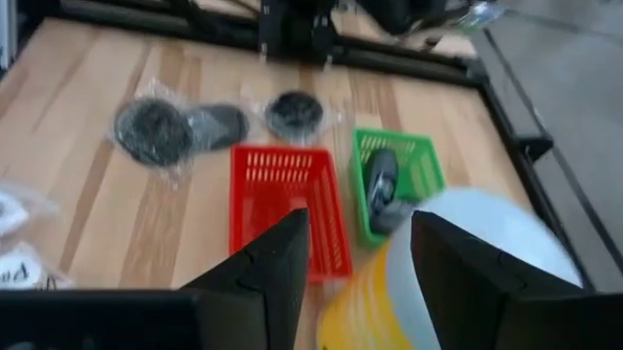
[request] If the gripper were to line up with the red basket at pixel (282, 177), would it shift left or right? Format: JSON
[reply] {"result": "left"}
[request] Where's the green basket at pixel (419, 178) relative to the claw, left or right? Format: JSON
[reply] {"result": "right"}
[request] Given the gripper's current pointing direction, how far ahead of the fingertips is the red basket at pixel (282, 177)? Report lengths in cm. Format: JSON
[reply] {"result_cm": 29}
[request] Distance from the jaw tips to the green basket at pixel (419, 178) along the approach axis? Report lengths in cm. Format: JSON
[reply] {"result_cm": 32}
